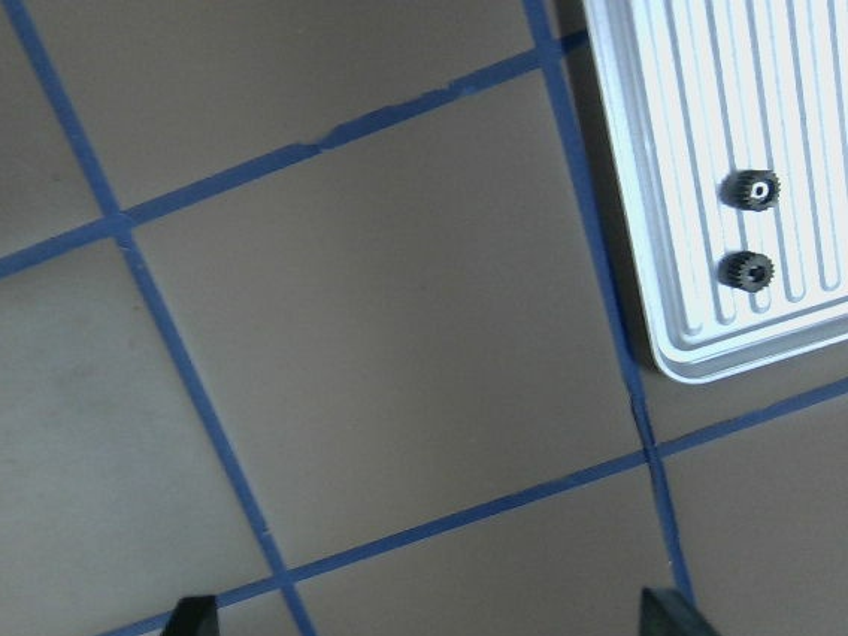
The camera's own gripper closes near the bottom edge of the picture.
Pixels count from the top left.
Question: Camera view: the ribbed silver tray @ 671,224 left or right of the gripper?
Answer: right

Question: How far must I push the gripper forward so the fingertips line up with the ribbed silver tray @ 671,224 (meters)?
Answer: 0.234

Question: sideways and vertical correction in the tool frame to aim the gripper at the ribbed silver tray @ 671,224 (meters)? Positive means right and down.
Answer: 0.151, -0.106

